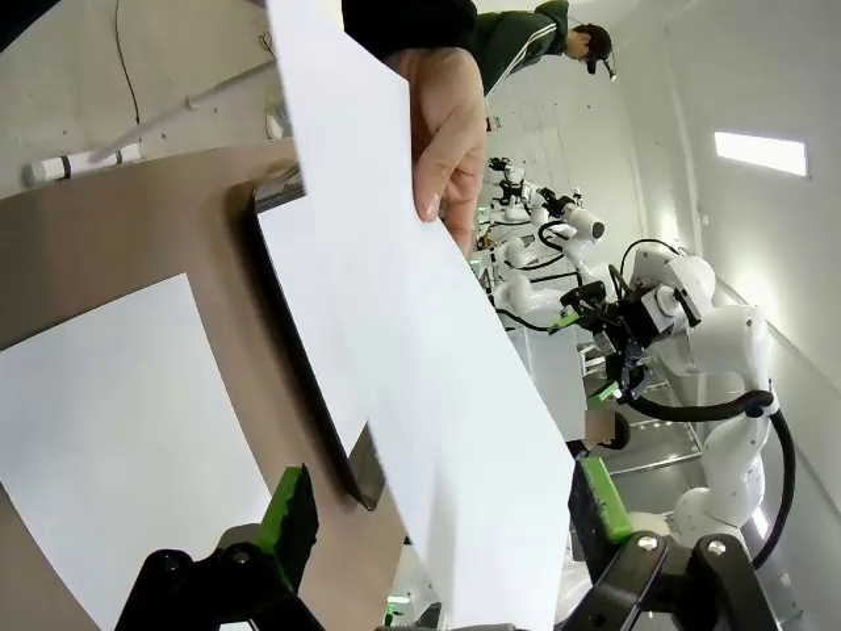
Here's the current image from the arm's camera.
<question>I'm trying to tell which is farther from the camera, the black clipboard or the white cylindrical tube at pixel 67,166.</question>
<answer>The white cylindrical tube is farther.</answer>
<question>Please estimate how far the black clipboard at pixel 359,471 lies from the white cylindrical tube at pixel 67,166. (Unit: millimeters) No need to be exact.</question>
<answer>I'd say 1207 mm.</answer>
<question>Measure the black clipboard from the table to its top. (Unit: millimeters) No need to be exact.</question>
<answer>It's 27 mm tall.</answer>
